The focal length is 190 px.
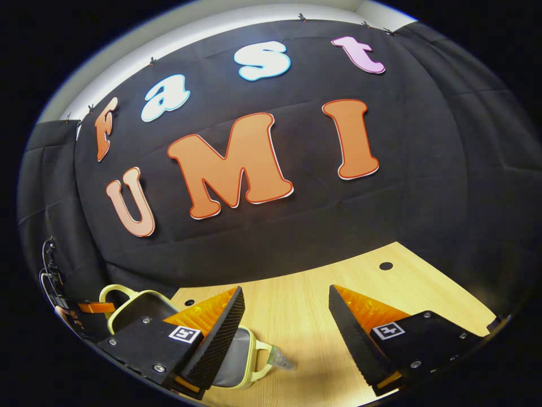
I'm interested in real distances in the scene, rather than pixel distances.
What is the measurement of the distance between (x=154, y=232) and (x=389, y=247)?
0.98m

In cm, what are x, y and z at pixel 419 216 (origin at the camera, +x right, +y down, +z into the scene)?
(63.9, 5.6, 58.9)

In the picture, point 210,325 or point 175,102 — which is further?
point 175,102

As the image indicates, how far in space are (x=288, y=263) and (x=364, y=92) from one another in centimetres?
78.6

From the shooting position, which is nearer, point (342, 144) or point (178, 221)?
point (342, 144)

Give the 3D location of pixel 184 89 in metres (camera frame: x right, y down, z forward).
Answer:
(-0.308, -0.456, 0.461)

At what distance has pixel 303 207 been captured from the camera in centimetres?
59.5

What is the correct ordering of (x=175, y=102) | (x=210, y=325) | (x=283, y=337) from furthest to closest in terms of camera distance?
1. (x=175, y=102)
2. (x=283, y=337)
3. (x=210, y=325)

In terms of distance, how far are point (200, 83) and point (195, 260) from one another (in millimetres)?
763

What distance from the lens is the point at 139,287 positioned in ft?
2.26

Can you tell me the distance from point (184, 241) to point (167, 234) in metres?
0.08

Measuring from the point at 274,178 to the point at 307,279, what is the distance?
1.480ft

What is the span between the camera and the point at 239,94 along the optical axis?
0.47 meters

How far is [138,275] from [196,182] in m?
0.70

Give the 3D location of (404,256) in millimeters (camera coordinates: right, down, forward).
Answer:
(517, 230, 538)

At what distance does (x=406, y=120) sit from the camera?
0.48m

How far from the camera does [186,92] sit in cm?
46.6

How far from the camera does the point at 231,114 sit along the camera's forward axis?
1.621 feet

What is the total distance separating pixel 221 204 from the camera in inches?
23.10

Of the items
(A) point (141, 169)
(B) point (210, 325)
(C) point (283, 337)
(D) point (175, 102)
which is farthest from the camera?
(A) point (141, 169)

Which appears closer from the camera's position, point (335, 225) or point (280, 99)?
point (280, 99)

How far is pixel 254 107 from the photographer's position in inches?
19.21

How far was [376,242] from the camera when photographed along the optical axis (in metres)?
0.65
